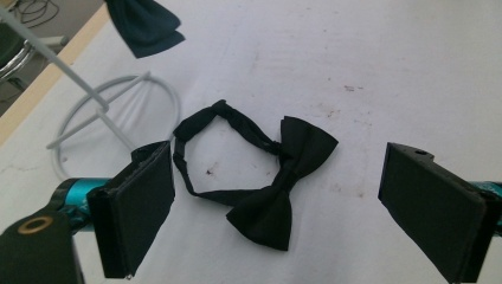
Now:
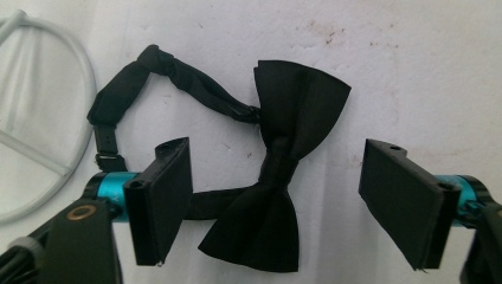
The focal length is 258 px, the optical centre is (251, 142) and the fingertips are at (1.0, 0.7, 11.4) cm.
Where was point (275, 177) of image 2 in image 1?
[283, 182]
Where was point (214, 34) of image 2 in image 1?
[260, 101]
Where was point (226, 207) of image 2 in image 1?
[243, 198]
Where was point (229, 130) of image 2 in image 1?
[258, 157]
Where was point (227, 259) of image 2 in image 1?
[240, 230]
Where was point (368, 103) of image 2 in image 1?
[349, 154]
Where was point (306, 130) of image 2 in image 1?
[307, 158]
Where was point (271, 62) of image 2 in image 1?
[292, 118]
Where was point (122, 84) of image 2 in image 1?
[198, 118]
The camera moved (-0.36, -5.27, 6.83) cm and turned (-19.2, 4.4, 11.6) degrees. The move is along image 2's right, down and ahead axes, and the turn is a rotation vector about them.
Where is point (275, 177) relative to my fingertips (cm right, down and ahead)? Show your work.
Same point in image 1: (283, 182)
Lens distortion: small
Without the rotation = (283, 182) rotated by (19.2, -4.4, -11.6) degrees = (262, 90)
Disparity in y = 90 - 177 = -87 px
Pixels from centre = 90 - 142 = -52 px
Depth = (focal length × move down - pixels from centre × move ahead) / disparity = (258 × (-5.27) - (-52) × 6.83) / (-87) = (-1359.66 - (-355.16)) / (-87) = -1004.5 / (-87) = 11.5 cm
Right of the camera = (x - centre x) × depth / focal length = (275 - 251) × 11.5 / 258 = 1.1 cm
Down from the camera = (y - centre y) × depth / focal length = (177 - 142) × 11.5 / 258 = 1.6 cm
From the fingertips = (right, down, depth) - fingertips = (1.1, 1.6, 11.5) - (1.0, 0.7, 11.4) = (0.1, 0.9, 0.1) cm
Between the fingers? yes
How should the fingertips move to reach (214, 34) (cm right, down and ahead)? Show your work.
Same point in image 1: (260, 101)
Lens distortion: small
Without the rotation = (260, 101) rotated by (19.2, -4.4, -11.6) degrees = (221, 5)
Disparity in y = 5 - 34 = -29 px
Pixels from centre = 5 - 142 = -137 px
Depth = (focal length × move down - pixels from centre × move ahead) / disparity = (258 × (-5.27) - (-137) × 6.83) / (-29) = (-1359.66 - (-935.71)) / (-29) = -423.95 / (-29) = 14.6 cm
Right of the camera = (x - centre x) × depth / focal length = (214 - 251) × 14.6 / 258 = -2.1 cm
Down from the camera = (y - centre y) × depth / focal length = (34 - 142) × 14.6 / 258 = -6.1 cm
From the fingertips = (right, down, depth) - fingertips = (-2.1, -6.1, 14.6) - (1.0, 0.7, 11.4) = (-3.1, -6.8, 3.2) cm
Between the fingers? no
